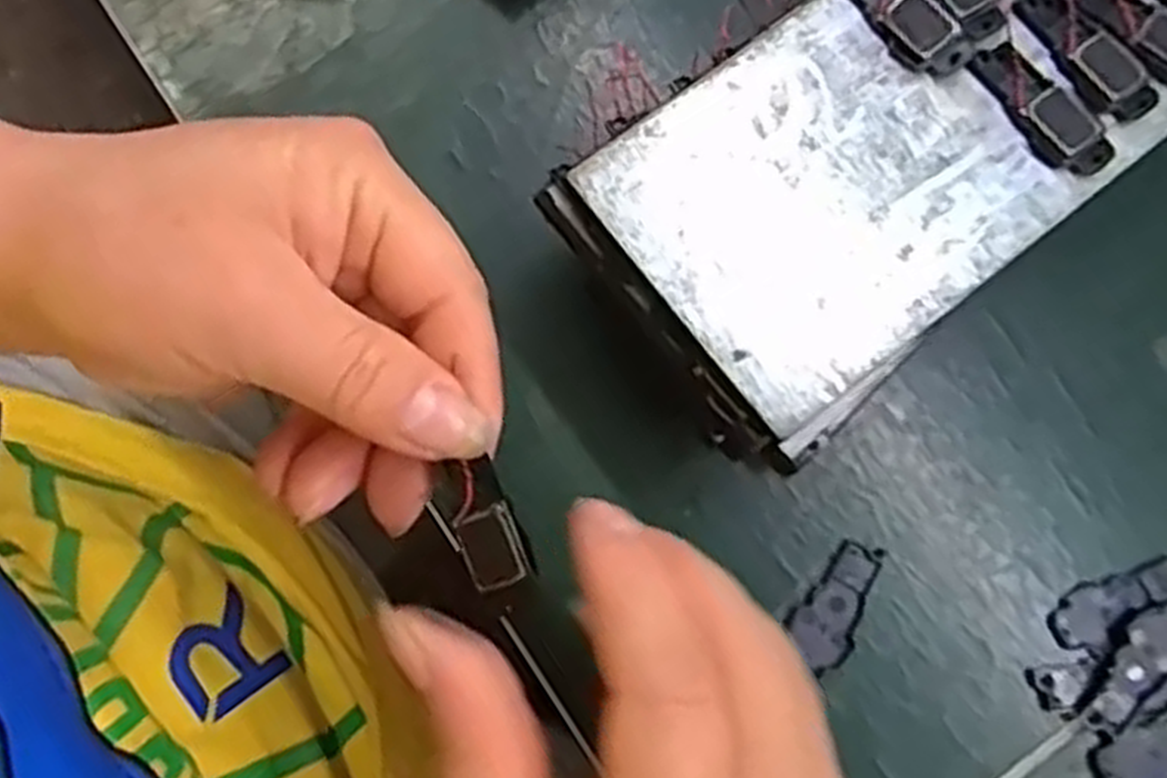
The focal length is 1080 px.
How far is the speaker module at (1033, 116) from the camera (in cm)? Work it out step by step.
Endpoints: (984, 49), (1098, 172)
Real size ≈ 4.0 cm
Size in the image = sqrt((1098 - 984)^2 + (172 - 49)^2) = 168 px
Distance = focal length * real size / size in the image = 1080 * 4.0 / 168 = 25.7 cm
